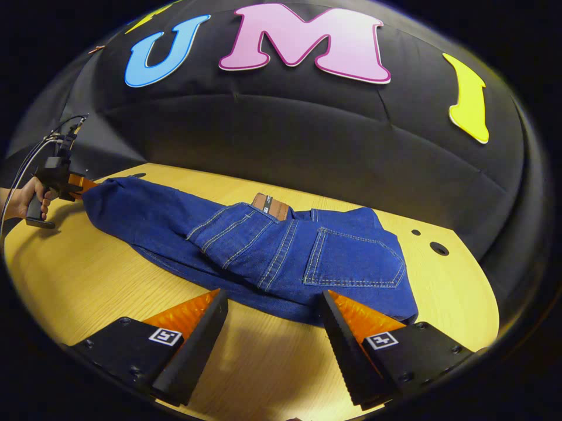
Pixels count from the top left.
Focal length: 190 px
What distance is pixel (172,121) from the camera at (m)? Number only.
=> 0.400
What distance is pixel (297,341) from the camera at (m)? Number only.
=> 0.135
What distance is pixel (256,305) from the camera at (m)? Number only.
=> 0.169
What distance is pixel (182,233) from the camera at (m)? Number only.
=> 0.233
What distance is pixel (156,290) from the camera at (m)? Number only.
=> 0.163
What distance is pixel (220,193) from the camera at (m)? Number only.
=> 0.404
